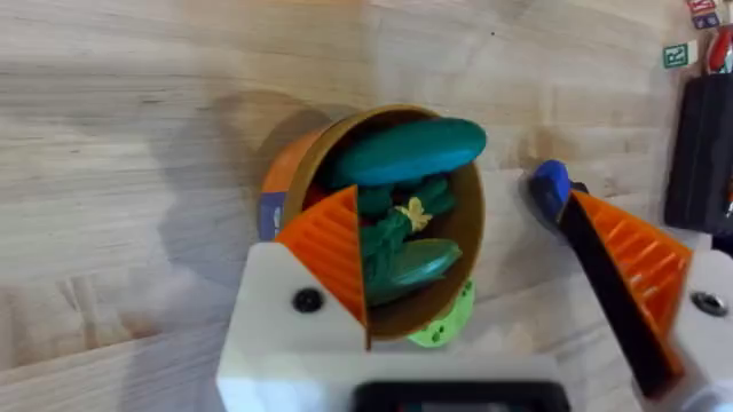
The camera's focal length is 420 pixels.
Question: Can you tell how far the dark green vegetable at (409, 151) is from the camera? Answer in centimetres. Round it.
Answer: Around 24 centimeters.

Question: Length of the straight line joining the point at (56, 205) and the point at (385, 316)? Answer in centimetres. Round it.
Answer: Around 21 centimeters.

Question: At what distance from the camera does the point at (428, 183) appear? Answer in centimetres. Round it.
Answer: Around 29 centimeters.

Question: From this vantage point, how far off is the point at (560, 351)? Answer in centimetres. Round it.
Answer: Around 50 centimeters.

